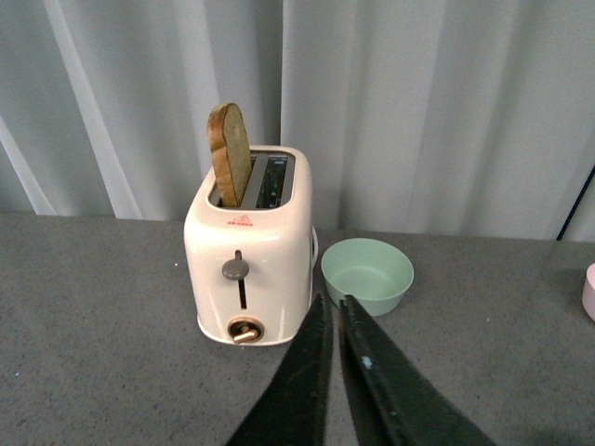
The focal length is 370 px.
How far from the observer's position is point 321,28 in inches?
18.10

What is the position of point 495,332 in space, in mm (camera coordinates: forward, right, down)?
(460, 247, 130)

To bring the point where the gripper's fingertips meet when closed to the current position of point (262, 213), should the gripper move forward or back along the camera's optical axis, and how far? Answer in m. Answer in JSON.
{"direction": "forward", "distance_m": 0.268}

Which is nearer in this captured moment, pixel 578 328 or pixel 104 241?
pixel 578 328

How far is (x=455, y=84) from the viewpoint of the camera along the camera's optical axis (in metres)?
0.500

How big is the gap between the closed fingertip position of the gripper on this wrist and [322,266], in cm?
38.6

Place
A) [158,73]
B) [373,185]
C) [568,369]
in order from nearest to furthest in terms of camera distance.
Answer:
[568,369]
[158,73]
[373,185]

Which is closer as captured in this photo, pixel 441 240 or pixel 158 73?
pixel 158 73

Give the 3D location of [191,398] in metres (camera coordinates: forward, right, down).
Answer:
(0.380, -0.109, 0.175)

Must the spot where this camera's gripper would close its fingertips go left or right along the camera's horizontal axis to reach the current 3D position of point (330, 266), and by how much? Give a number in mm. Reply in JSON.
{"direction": "right", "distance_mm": 38}

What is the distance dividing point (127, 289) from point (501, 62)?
59.0cm

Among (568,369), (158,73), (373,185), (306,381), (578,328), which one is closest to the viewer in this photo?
(306,381)

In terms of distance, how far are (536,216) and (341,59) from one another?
0.408m

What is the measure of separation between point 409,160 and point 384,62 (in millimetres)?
146

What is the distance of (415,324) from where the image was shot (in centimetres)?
46.7

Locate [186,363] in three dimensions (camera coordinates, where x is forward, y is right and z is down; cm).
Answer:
(41.4, -12.4, 15.2)

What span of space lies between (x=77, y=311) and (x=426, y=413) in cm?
52.7

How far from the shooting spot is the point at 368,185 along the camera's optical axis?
59.8cm

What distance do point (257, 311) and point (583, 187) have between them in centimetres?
55.0

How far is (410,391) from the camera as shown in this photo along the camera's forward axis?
64 mm

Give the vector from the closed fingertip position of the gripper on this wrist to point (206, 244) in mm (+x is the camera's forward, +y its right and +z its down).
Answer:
(248, -94, -6)

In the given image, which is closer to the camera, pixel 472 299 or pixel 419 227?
pixel 472 299

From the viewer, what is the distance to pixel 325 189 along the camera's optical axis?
0.614 meters

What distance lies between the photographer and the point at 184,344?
43.7cm

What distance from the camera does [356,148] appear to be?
1.862 feet

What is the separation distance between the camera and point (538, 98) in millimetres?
503

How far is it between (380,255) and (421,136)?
0.182 meters
